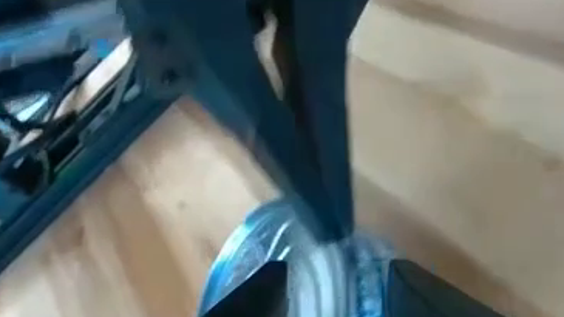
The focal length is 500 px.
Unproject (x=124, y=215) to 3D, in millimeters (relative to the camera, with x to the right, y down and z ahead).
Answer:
(-104, 38, 333)

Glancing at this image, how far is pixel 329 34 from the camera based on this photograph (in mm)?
137

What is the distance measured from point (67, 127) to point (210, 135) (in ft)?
0.472

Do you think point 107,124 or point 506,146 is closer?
point 506,146

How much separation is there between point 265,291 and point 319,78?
6.9 cm

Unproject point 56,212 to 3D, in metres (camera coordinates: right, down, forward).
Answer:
(-0.170, 0.041, 0.380)

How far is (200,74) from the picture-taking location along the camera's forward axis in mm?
140

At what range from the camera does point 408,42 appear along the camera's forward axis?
27.9cm

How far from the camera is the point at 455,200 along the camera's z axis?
0.652ft

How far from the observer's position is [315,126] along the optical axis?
0.136 m

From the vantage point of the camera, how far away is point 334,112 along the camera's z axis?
13.7cm

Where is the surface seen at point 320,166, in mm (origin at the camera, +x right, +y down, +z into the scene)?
(11, 2, 136)

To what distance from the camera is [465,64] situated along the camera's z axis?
9.60 inches

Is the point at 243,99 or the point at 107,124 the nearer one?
the point at 243,99

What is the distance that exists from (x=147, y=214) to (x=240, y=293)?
0.246m

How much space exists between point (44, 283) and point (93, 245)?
4.6cm

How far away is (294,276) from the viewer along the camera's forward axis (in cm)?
14.3

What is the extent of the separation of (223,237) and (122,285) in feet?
0.237

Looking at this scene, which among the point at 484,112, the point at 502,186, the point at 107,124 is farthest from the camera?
the point at 107,124

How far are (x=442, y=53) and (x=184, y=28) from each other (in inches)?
6.62

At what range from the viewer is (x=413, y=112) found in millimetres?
244

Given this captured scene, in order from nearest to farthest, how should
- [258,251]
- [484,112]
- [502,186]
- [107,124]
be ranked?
[258,251] → [502,186] → [484,112] → [107,124]
